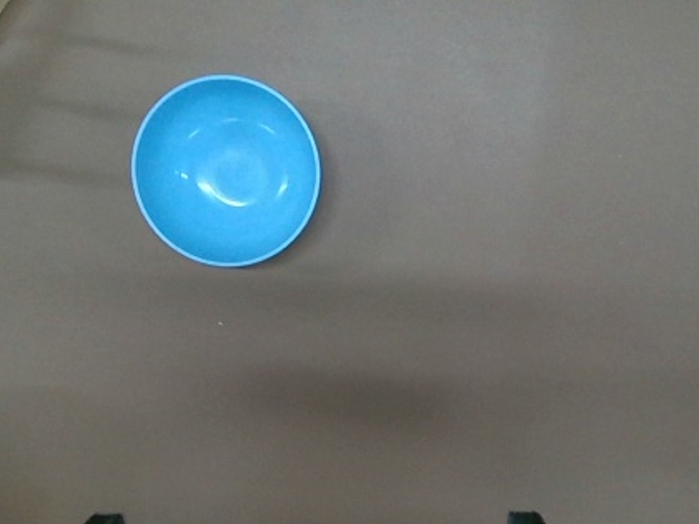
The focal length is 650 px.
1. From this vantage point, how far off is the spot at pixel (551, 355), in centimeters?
Depth: 52.8cm.
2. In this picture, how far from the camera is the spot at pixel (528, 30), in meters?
Approximately 0.495m.
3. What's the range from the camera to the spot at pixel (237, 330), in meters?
Around 0.535m.
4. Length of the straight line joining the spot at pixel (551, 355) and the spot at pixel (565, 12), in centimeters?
I'd say 27.0cm.
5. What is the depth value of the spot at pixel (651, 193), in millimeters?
That's 508mm.
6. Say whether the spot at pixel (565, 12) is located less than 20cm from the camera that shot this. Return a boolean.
False
